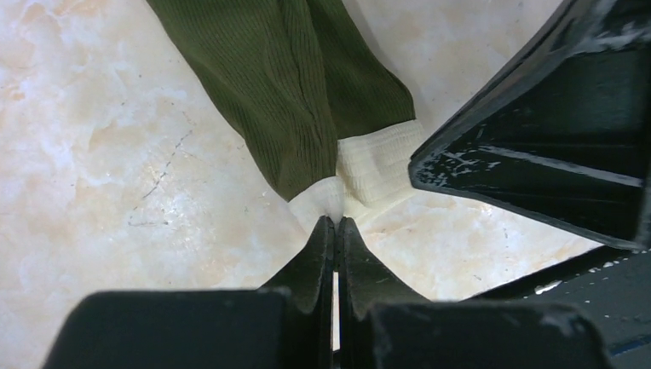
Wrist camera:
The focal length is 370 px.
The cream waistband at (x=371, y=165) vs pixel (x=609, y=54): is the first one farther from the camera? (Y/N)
Y

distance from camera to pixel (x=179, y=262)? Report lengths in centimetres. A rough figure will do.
About 23cm.

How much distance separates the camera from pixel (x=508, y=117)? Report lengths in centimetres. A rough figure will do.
Somewhere near 11cm.

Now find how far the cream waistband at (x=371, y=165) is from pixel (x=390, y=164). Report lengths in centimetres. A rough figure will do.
roughly 1cm

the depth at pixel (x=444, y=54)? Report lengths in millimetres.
202mm.

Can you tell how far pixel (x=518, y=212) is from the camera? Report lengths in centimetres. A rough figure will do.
Roughly 13cm.

